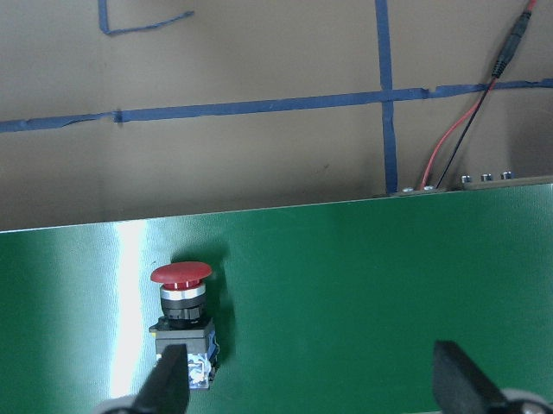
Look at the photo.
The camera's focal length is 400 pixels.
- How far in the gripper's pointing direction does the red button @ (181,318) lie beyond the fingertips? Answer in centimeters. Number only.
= 10.4
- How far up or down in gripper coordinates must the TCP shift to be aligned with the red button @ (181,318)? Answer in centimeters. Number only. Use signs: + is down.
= 2.8
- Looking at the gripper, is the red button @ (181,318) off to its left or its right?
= left
